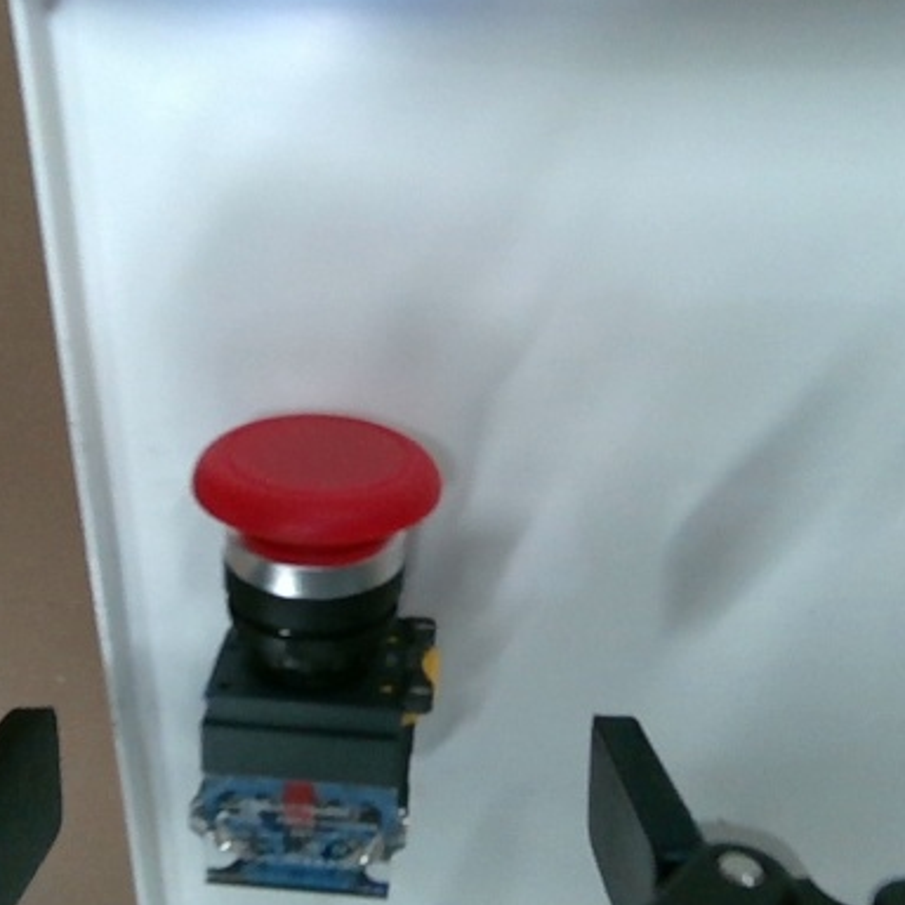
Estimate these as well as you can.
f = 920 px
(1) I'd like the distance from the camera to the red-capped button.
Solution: about 178 mm
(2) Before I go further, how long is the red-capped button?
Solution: about 49 mm
